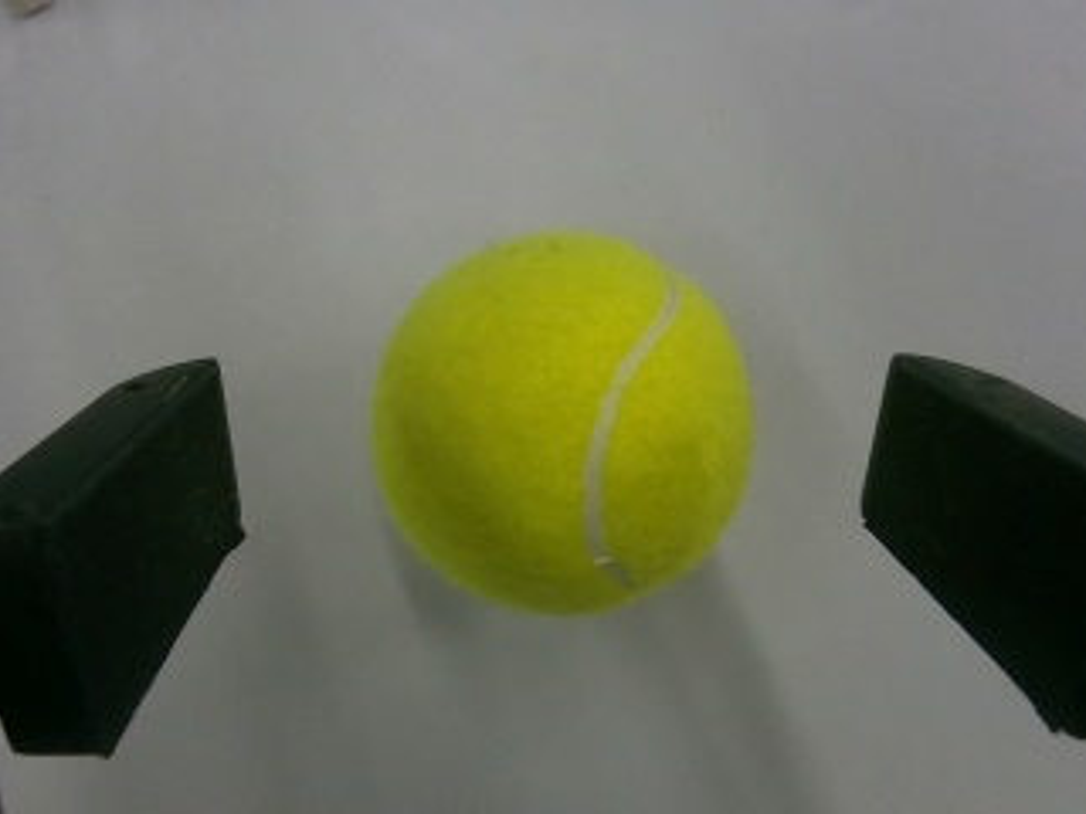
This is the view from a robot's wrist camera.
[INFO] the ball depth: 0.10 metres
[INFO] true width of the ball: 0.06 metres
